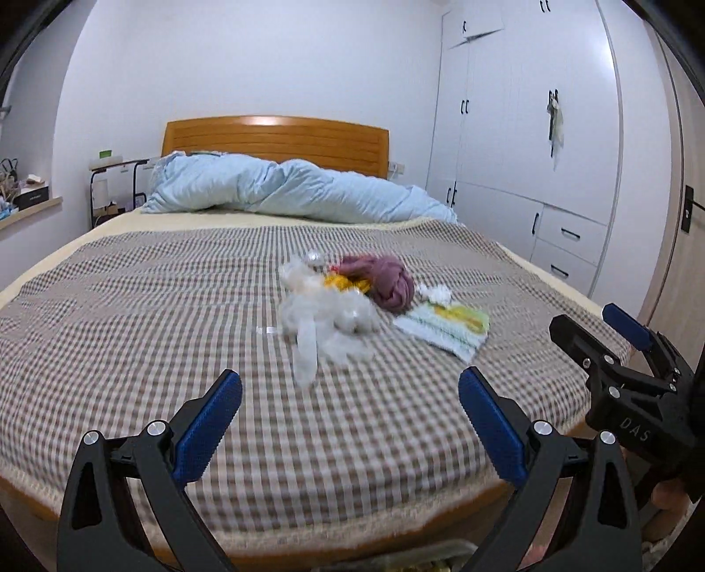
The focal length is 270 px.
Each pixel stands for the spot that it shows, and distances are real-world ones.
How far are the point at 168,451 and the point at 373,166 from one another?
2.238 metres

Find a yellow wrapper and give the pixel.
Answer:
[342,282]

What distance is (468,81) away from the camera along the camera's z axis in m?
1.468

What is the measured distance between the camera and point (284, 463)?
0.555 ft

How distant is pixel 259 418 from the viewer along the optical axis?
20.1cm

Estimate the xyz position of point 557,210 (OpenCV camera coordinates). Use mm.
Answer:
(1092, -446, 1057)

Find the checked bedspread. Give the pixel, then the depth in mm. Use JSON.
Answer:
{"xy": [176, 308], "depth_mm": 325}

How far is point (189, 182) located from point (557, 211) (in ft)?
5.953

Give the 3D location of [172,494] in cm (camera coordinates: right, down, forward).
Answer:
(-4.1, 4.6, 4.0)

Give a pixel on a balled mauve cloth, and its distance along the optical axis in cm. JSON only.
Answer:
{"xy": [388, 282], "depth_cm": 41.0}

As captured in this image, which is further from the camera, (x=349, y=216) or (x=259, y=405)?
(x=349, y=216)

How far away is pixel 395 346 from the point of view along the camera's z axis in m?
0.325

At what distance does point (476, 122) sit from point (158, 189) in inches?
81.66

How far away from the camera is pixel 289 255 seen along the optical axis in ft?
1.938

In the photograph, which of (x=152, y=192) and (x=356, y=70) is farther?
(x=356, y=70)

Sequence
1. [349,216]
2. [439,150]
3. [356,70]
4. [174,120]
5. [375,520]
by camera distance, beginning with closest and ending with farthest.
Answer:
[375,520] → [349,216] → [174,120] → [356,70] → [439,150]

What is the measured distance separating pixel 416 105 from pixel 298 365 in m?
2.485

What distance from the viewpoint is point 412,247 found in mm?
775

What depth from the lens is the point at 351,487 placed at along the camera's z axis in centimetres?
16.3

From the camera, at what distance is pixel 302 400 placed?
0.747 ft
